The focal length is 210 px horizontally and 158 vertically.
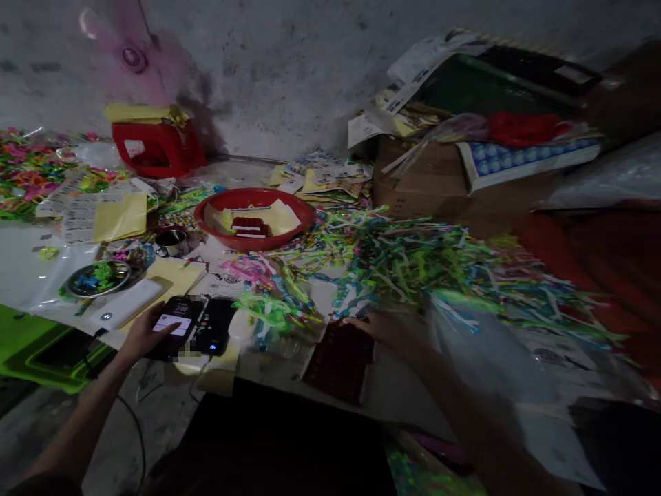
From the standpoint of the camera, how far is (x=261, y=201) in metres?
0.717

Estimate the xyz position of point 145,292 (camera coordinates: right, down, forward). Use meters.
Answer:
(-0.412, 0.138, 0.386)

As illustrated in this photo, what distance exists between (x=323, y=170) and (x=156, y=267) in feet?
2.401

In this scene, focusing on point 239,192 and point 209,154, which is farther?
point 209,154

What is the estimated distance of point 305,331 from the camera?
45.8 cm

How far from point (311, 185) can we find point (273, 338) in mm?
678

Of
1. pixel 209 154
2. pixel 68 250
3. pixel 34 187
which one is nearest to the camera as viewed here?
pixel 68 250

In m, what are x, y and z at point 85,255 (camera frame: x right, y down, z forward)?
(-0.684, 0.030, 0.428)

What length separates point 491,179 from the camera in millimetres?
674

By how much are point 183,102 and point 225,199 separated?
85.6 centimetres

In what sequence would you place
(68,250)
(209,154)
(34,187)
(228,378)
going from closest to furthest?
(228,378)
(68,250)
(34,187)
(209,154)

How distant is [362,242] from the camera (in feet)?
2.306

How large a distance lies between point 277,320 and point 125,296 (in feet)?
1.150

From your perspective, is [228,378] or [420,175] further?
[420,175]

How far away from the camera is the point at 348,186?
80.3 centimetres

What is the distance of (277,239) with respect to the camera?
56.2cm

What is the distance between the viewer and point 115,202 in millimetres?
575

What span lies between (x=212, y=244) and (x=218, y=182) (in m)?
0.488

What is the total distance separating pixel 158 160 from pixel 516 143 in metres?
1.333

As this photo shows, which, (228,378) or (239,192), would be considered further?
(239,192)

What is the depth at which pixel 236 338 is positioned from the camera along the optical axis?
0.399 m

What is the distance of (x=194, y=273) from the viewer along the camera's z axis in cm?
48.6

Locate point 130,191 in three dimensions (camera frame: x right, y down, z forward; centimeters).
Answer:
(-75.9, -30.0, 63.5)
